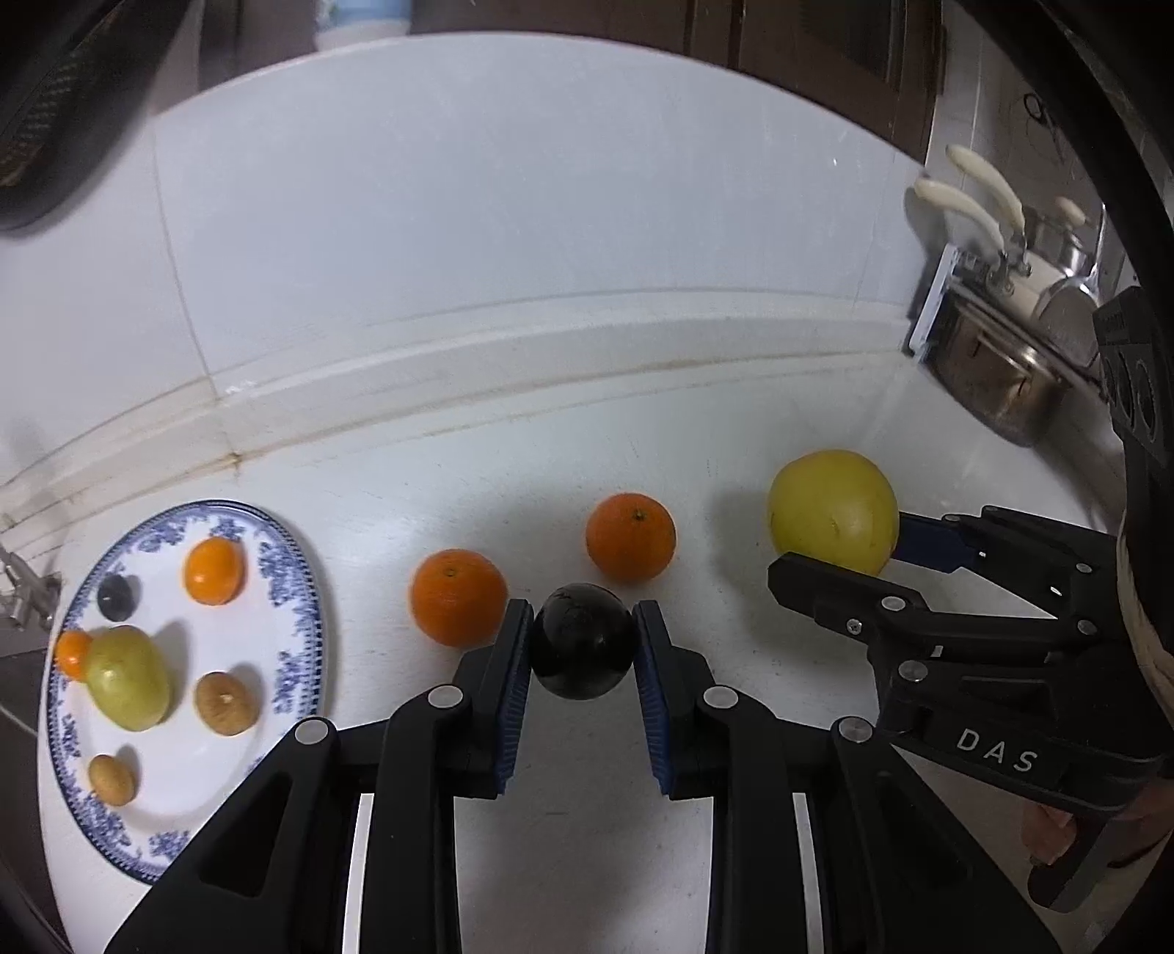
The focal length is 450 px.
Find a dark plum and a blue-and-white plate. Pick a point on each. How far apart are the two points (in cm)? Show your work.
Dark plum: pixel (585, 634), depth: about 10.5 cm
Blue-and-white plate: pixel (263, 637), depth: about 16.3 cm
Gap in the image plane: about 15.1 cm
Depth gap = 16.3 - 10.5 = 5.8 cm
Straight-line distance = sqrt(gap in the image plane^2 + depth gap^2) = sqrt(15.1^2 + 5.8^2) = 16.2 cm
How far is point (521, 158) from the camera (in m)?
0.211
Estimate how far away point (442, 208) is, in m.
0.217
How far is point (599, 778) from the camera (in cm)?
14.6
